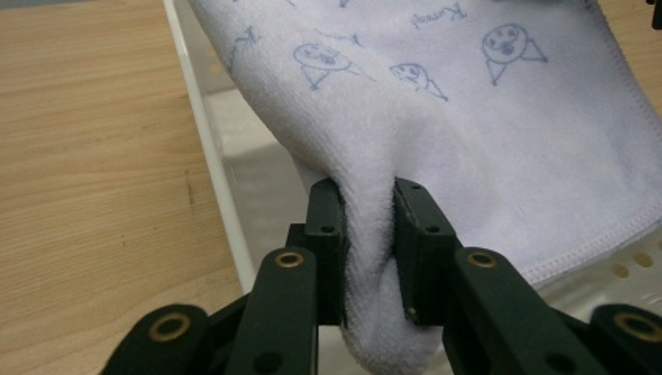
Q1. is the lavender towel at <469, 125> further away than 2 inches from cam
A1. yes

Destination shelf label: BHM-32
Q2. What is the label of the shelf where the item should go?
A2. The item should go to the shelf labeled BHM-32.

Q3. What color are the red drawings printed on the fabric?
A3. They're blue, not red.

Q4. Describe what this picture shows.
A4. A black robotic gripper pinches a pale cloth with little blue drawings over a white plastic basket on a wooden surface.

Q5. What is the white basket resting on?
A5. The white basket is on a light wooden surface.

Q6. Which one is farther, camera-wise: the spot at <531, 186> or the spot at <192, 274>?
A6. the spot at <192, 274>

